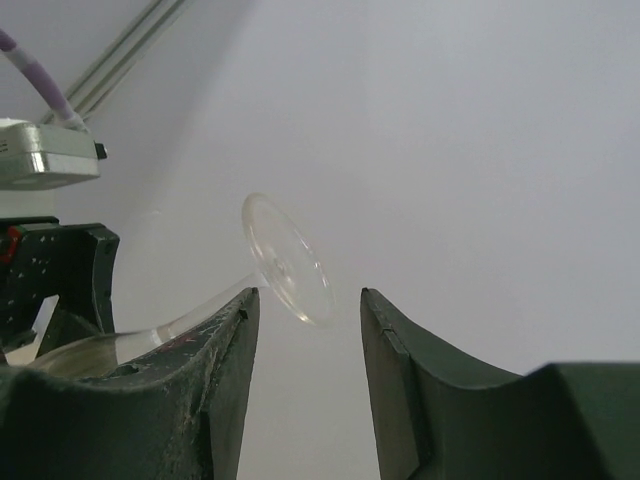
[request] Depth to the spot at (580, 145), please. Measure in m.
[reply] 0.41
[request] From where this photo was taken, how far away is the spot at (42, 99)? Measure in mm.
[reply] 639
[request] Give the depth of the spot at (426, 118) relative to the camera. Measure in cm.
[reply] 48
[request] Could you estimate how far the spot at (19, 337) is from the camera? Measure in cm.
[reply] 23
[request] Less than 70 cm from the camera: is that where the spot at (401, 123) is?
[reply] yep
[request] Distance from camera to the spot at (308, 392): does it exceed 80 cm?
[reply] nope
